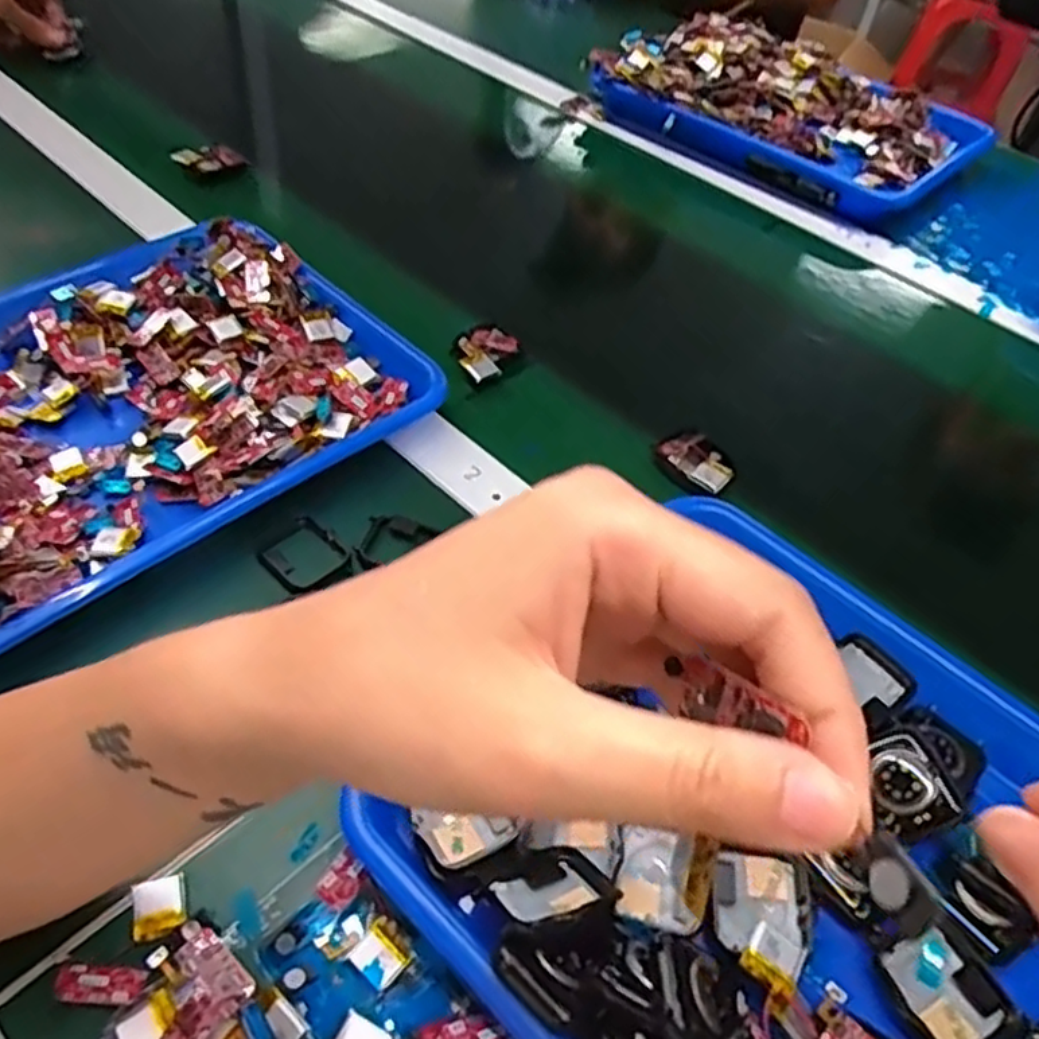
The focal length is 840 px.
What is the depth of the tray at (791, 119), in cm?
79.8
